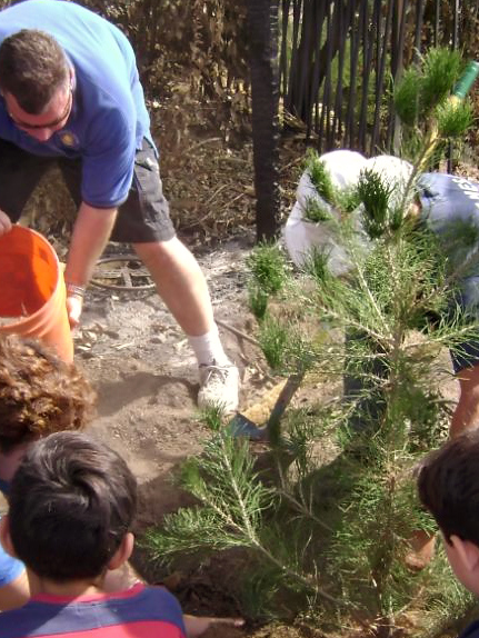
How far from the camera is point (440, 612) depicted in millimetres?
2065

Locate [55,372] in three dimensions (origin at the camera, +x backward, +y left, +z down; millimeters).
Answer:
(-1975, 421, 123)

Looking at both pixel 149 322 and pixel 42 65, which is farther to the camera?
pixel 149 322

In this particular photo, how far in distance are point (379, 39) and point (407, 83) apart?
3268 mm

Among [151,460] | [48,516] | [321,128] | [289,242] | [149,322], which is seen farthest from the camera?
[321,128]

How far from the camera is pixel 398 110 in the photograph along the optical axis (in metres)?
1.69

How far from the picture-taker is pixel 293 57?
5105 mm

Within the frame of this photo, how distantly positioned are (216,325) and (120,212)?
79 cm

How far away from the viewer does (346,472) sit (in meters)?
2.04

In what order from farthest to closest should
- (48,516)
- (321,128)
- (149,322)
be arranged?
1. (321,128)
2. (149,322)
3. (48,516)

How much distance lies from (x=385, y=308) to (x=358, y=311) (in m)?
0.08

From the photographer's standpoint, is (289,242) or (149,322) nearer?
(289,242)

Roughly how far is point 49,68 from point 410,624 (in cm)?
178

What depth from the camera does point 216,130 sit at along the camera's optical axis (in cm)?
524

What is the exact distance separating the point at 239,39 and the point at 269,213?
1231 mm

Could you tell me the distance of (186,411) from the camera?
11.2 ft

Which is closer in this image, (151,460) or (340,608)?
(340,608)

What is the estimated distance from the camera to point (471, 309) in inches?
80.9

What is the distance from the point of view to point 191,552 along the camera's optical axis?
8.51 feet

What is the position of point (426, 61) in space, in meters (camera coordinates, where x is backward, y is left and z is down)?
(-1.72, -0.36, -0.50)

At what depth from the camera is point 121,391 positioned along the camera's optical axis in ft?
11.6

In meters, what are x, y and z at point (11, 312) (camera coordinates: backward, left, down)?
(-2.84, 0.75, -0.02)

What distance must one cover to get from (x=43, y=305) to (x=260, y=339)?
2.87 ft
